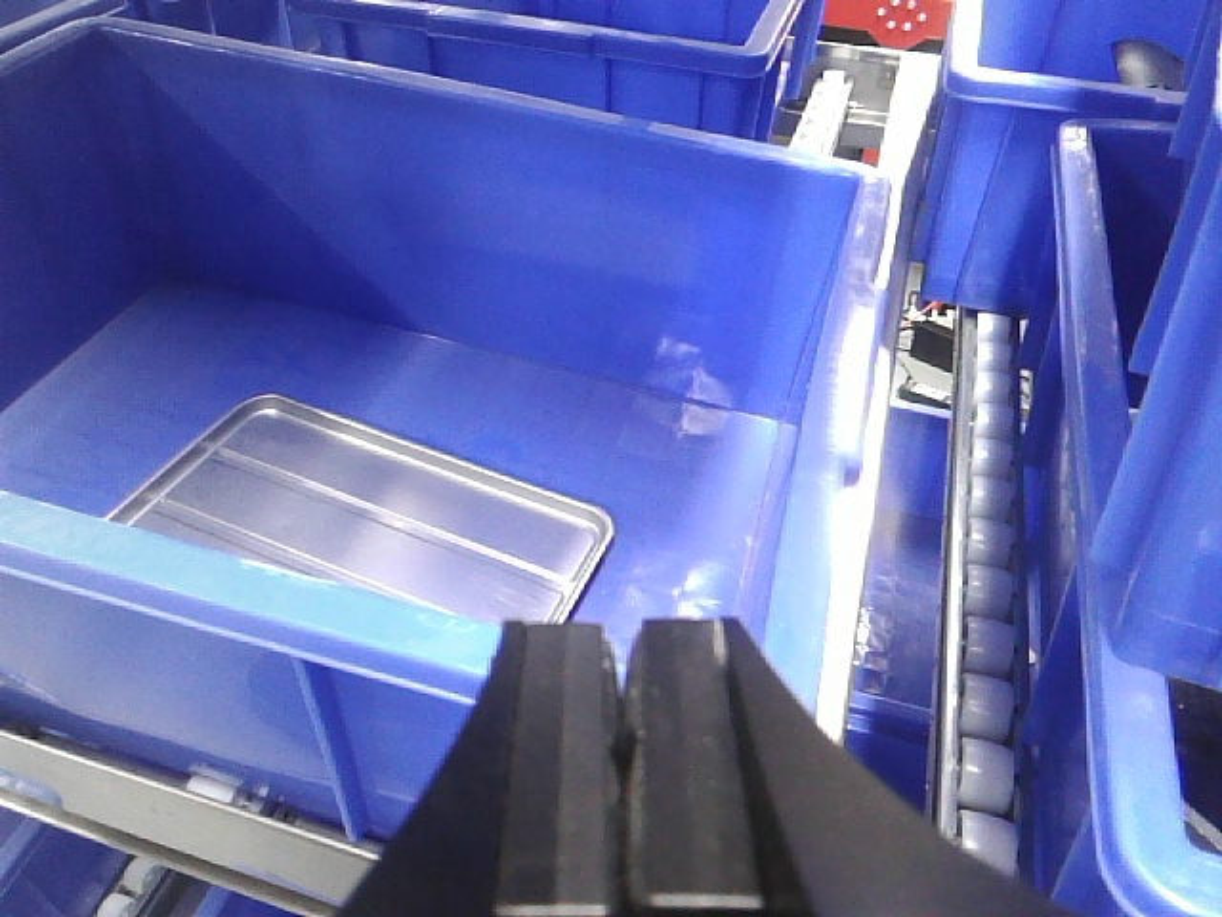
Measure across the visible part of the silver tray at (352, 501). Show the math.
Physical size ≈ 24.2 cm
Opposite edges: (182, 454), (592, 569)
Size in pixels = √((592 − 182)² + (569 − 454)²) = 426 px
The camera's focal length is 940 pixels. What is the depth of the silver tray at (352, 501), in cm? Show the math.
Distance from the camera = focal length × physical size ÷ size in pixels = 940 × 24.2 ÷ 426 = 53.4 cm
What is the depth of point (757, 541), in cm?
51.5
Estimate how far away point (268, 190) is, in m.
0.595
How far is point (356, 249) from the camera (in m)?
0.604
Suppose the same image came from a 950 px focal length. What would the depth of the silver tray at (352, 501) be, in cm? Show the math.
Distance from the camera = focal length × physical size ÷ size in pixels = 950 × 24.2 ÷ 426 = 54.0 cm
